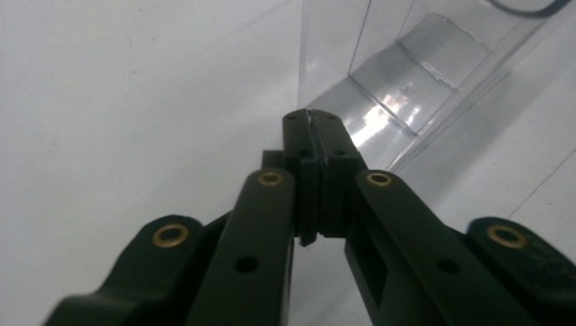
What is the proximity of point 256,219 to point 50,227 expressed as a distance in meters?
0.119

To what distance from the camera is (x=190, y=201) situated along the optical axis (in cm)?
13.7

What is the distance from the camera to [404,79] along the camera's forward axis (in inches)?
6.63

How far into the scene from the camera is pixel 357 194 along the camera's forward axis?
0.078m

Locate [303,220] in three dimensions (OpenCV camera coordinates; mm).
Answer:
(5, 18, 90)

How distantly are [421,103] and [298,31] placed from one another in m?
0.085

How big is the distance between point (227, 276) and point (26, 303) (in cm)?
12.1

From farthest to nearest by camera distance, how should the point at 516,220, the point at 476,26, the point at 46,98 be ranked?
the point at 476,26
the point at 46,98
the point at 516,220

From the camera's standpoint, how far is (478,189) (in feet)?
0.467

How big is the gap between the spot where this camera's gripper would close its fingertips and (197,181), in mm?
60

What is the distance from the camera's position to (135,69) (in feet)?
0.550

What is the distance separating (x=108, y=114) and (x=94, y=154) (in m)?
0.023

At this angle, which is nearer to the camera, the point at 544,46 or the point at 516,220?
the point at 516,220

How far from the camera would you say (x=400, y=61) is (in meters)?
0.173

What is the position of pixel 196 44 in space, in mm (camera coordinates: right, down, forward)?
(-55, -72, 176)

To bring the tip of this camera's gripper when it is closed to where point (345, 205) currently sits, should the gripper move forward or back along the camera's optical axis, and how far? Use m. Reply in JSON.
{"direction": "back", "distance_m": 0.020}

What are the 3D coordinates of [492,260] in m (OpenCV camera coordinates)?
(0.041, 0.020, 0.059)

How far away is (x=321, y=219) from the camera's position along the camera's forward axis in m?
0.091

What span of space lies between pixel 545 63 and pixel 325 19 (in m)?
0.133

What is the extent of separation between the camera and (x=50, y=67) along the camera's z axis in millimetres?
167

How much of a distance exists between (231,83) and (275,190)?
0.350 ft

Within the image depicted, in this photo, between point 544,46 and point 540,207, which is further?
point 544,46

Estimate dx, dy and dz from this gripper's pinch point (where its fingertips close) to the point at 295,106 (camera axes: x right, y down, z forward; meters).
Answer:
(-0.001, -0.026, 0.052)

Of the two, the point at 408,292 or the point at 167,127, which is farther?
the point at 167,127

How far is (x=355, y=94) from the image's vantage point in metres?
0.164

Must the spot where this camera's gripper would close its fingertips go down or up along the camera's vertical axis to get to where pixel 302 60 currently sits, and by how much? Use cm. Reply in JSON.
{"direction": "up", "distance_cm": 5.6}

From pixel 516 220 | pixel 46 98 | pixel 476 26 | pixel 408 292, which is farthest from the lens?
pixel 476 26
